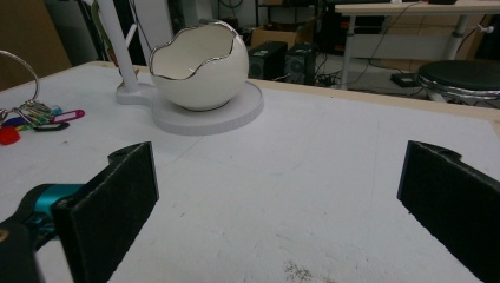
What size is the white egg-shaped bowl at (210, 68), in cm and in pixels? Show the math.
Physical size ≈ 12.1 cm
Edges: (153, 78), (247, 58)
Size in the image = √((247 - 153)² + (78 - 58)²) = 96 px
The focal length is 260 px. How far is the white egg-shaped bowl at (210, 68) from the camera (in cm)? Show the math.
Distance from the camera = focal length · physical size / size in the image = 260 · 12.1 / 96 = 32.8 cm
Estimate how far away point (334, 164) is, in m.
0.27
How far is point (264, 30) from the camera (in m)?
2.83
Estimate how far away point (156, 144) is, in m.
0.32
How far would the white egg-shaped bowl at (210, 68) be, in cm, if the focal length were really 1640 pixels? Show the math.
Distance from the camera = focal length · physical size / size in the image = 1640 · 12.1 / 96 = 206.7 cm
